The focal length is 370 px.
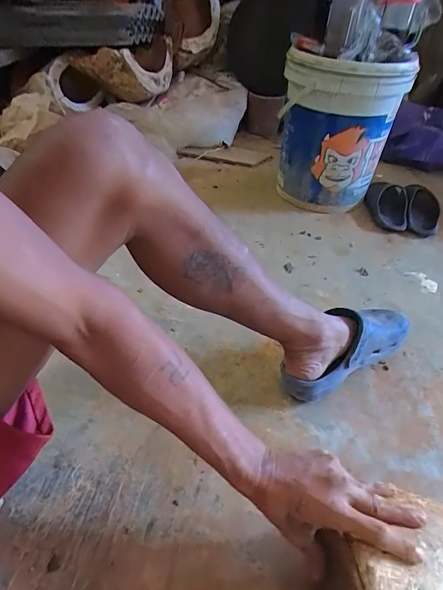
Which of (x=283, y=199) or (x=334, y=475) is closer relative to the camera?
(x=334, y=475)

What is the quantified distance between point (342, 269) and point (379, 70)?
15.94 inches

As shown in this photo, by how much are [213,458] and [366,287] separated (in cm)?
55.7

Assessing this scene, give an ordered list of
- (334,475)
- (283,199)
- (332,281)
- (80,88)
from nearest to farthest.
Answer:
(334,475), (332,281), (283,199), (80,88)

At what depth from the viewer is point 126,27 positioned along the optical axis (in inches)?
47.15

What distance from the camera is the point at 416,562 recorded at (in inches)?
13.25

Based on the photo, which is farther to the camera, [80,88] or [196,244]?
[80,88]

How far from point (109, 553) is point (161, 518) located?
0.068 meters

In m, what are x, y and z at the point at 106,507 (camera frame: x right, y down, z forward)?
(-0.148, 0.273, 0.472)

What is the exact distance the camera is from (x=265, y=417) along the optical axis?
572 mm

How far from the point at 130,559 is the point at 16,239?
1.276 ft

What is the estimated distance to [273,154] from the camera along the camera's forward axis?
1.316 meters

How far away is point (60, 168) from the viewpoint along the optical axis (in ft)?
1.116

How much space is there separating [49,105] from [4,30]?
0.323 m

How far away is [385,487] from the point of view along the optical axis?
410 mm

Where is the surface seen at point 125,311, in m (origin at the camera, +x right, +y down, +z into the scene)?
(-0.088, 0.015, 0.337)

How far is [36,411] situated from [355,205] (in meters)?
0.882

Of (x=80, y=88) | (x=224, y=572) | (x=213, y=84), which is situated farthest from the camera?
(x=213, y=84)

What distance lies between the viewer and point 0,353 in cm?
37.5

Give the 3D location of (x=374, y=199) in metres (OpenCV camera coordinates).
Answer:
(0.438, -0.275, 1.054)

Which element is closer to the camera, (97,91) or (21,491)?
(21,491)

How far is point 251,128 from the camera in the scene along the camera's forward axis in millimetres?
1558

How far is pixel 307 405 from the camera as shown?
58.5 cm
